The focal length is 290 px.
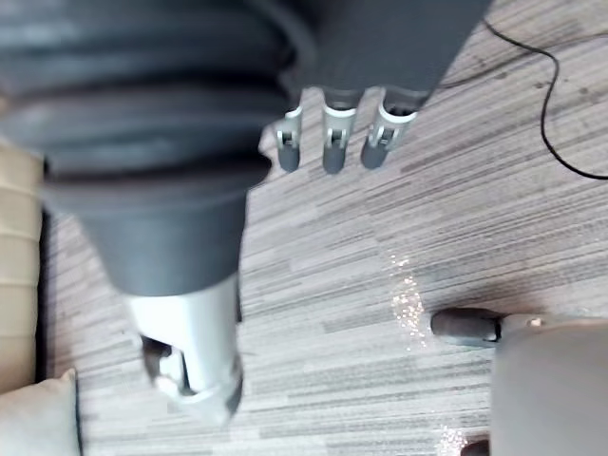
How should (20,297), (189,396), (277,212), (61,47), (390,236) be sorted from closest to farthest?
1. (61,47)
2. (189,396)
3. (390,236)
4. (277,212)
5. (20,297)

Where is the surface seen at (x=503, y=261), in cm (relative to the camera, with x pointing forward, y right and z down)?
(51.3, 37.3, 4.1)

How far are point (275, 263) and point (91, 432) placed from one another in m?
0.826

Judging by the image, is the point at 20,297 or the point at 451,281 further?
the point at 20,297

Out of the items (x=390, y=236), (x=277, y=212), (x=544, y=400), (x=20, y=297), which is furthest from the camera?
(x=20, y=297)

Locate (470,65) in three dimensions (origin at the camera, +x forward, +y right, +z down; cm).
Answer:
(59.9, 36.7, -36.6)

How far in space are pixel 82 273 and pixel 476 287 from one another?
124.7 cm

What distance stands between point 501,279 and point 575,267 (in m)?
0.109

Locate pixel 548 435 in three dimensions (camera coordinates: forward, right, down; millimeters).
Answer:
(174, 158, 124)

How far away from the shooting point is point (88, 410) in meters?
0.910

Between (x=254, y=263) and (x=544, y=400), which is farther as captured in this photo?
(x=254, y=263)

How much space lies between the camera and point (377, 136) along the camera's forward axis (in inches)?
4.91

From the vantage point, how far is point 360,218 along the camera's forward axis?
64.0 centimetres

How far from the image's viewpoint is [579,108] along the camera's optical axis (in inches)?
19.75

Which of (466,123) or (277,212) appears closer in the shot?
(466,123)

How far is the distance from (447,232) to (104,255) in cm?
59.9

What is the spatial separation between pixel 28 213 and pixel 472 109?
1594 millimetres

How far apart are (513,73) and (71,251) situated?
1474mm

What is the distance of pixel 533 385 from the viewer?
20.7 cm

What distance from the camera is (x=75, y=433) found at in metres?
0.926

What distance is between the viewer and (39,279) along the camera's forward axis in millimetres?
1189

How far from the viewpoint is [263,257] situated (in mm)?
731

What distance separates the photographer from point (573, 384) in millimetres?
175
